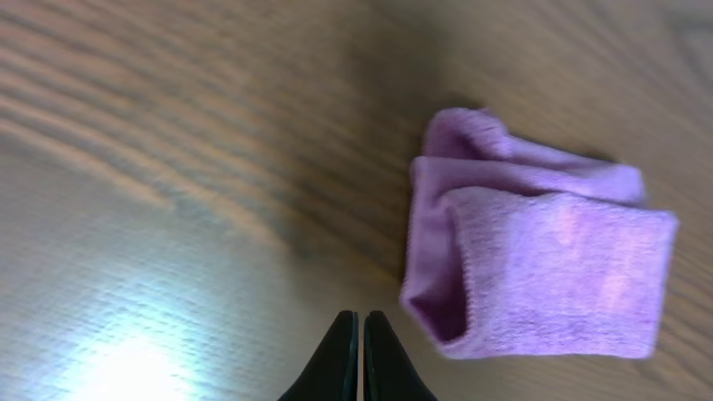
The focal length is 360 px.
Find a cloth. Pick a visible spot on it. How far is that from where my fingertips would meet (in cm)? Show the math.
Where the fingertips would meet: pixel (355, 328), depth ≈ 9.5 cm
Cloth: pixel (540, 245), depth ≈ 18.1 cm
Ahead = object depth - fingertip depth = 18.1 - 9.5 = 8.6 cm
Right of the fingertips ≈ 9.2 cm
Down from the fingertips ≈ -1.1 cm
Total distance = √(ahead² + right² + down²) = √(8.6² + 9.2² + (-1.1)²) = 12.6 cm
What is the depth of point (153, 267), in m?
0.168
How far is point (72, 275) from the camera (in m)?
0.160
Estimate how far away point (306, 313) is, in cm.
18.7
